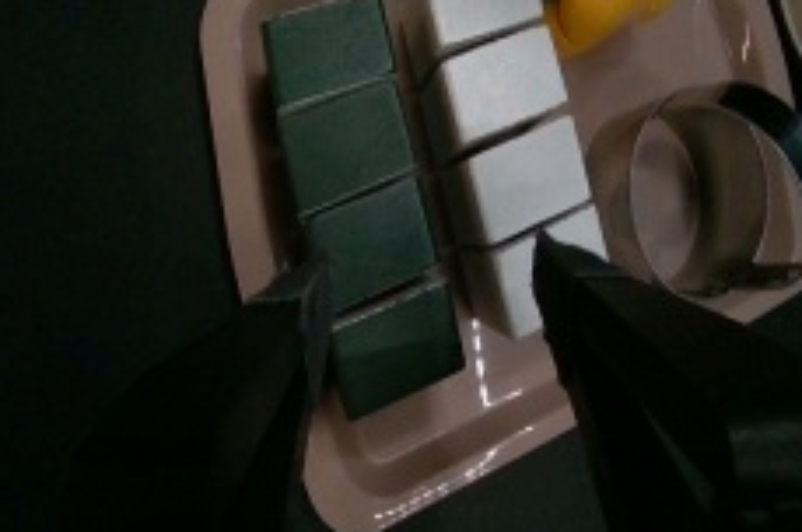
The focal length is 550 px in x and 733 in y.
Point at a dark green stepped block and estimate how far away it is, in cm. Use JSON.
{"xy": [411, 341], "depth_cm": 15.3}
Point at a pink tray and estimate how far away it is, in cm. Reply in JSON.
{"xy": [365, 474], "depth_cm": 18.2}
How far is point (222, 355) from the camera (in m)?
0.093
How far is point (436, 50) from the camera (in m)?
0.156
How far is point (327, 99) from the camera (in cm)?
15.1
